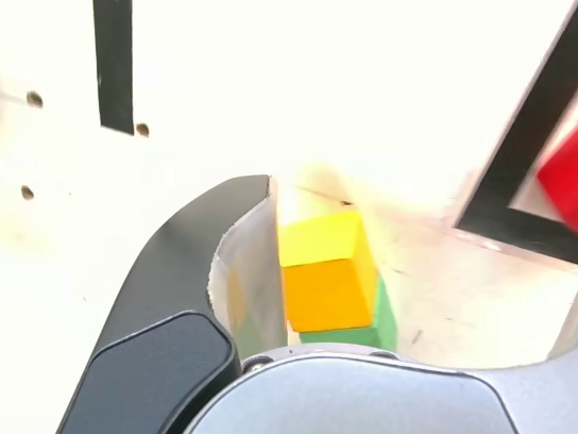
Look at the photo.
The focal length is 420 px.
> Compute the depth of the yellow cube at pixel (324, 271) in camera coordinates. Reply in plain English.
Judging by eye, the yellow cube at pixel (324, 271) is 18.4 cm from the camera.
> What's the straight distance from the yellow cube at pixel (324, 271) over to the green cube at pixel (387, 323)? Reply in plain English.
Going straight from the yellow cube at pixel (324, 271) to the green cube at pixel (387, 323) covers 6.0 cm.
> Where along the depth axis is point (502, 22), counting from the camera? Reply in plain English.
Point (502, 22) sits 15.7 cm from the camera.
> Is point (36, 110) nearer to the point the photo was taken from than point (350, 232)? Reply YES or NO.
NO
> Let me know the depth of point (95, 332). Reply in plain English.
The estimated depth of point (95, 332) from the camera is 31.6 cm.
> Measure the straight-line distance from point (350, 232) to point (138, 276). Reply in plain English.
Straight-line distance, point (350, 232) to point (138, 276): 12.4 cm.
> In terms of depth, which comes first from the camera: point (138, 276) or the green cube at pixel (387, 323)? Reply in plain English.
For point (138, 276) versus the green cube at pixel (387, 323), closer to the camera is point (138, 276).
